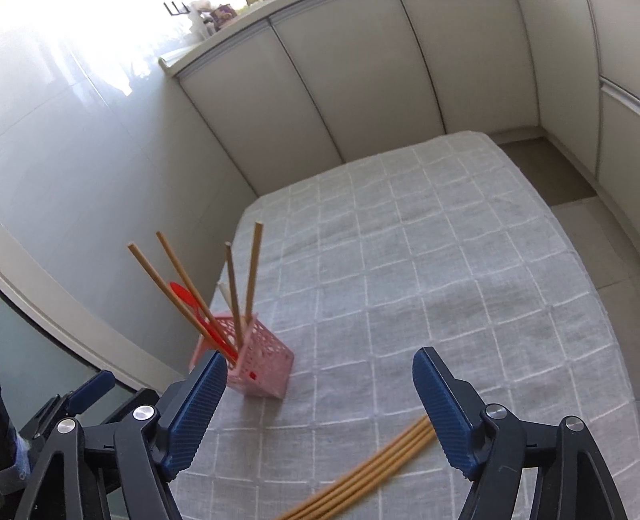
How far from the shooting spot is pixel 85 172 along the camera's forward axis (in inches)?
17.19

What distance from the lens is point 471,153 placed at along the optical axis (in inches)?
19.61

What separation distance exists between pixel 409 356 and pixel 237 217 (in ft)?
2.638

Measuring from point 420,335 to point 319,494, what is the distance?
8.84 inches

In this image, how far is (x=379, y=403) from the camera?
0.956ft

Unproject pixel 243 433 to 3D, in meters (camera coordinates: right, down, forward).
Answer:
(-0.105, 0.226, 0.326)

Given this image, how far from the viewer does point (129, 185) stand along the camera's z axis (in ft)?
1.823

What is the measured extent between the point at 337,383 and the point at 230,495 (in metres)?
0.219

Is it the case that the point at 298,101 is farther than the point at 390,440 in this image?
Yes

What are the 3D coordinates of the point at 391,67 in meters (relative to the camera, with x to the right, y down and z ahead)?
(0.224, -0.629, 0.711)

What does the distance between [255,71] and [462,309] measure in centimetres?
87.8

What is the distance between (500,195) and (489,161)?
0.111 meters

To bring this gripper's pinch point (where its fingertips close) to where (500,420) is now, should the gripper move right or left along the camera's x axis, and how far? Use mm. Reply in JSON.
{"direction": "right", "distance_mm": 53}

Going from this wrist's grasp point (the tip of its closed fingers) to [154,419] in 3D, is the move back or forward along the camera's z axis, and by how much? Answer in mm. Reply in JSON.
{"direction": "back", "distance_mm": 63}

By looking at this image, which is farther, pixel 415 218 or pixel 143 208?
pixel 143 208

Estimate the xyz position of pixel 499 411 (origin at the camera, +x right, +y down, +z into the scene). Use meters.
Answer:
(0.055, 0.045, 0.067)

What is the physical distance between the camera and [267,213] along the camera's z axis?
0.654m

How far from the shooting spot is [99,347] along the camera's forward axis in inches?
13.22

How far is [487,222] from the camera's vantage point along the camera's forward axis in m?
0.388

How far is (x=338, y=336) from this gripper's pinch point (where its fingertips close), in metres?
0.250

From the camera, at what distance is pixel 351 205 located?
544 millimetres

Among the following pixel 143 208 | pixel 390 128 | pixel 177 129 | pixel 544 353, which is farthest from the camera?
pixel 390 128

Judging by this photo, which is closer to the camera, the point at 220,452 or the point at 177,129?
the point at 220,452

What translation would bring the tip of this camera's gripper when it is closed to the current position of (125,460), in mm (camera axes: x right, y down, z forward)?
(-53, 15, -81)

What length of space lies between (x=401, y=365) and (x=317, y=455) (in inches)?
5.79

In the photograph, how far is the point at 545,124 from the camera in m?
0.699

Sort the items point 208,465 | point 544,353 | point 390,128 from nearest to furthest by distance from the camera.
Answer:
1. point 544,353
2. point 208,465
3. point 390,128
